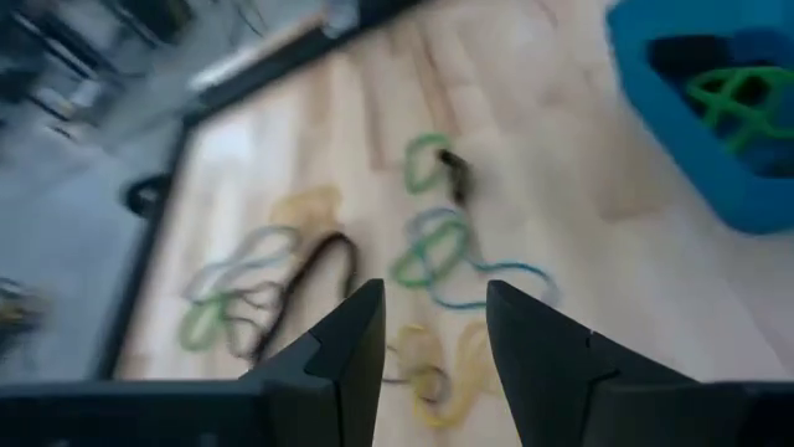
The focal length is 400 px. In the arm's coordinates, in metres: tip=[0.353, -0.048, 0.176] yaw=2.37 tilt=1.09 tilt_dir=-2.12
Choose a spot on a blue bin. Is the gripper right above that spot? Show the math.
Blue bin: at (748, 198)
Spot straight below the gripper: (536, 435)
Error right in the picture ≈ 0.136 m
Error up in the picture ≈ 0.089 m
Picture right, in the arm's axes = (cos(yaw), sin(yaw)) = (cos(2.37), sin(2.37)) = (-0.717, 0.697)
Picture up, in the arm's axes = (-sin(yaw), cos(yaw)) = (-0.697, -0.717)
Move = error right × picture right + error up × picture up = 0.136 × (-0.717, 0.697) + 0.089 × (-0.697, -0.717) = (-0.160, 0.031) m
New position = tip + move = (0.353, -0.048) + (-0.160, 0.031) = (0.193, -0.017) m
Distance to move = √((-0.160)² + 0.031²) = 0.163 m
Lined up (within 0.02 m)? 0.163 ≥ 0.02, so no
